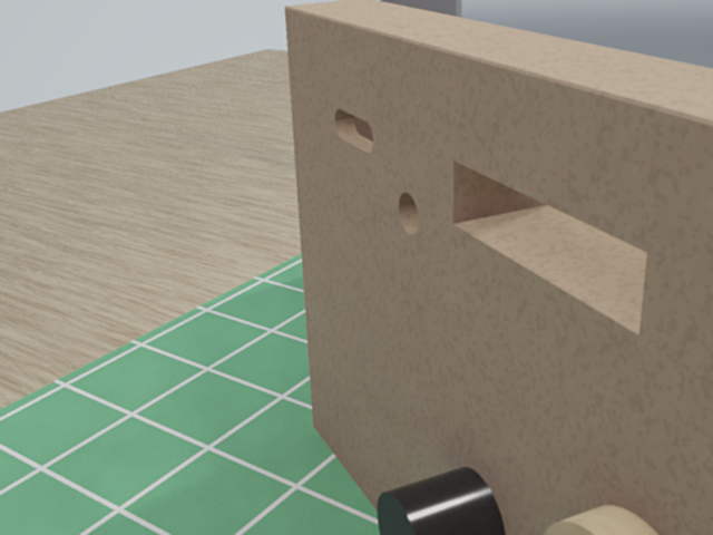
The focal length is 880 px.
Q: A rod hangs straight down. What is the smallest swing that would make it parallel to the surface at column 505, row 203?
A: about 0 deg
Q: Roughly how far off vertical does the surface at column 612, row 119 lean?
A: about 0 deg
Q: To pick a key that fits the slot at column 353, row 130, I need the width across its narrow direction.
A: about 7 mm
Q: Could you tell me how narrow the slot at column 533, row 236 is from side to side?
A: about 13 mm
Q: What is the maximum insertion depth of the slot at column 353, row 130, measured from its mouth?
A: about 5 mm
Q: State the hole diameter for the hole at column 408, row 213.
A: about 10 mm
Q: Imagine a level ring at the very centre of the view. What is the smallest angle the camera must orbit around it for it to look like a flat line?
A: about 23 deg
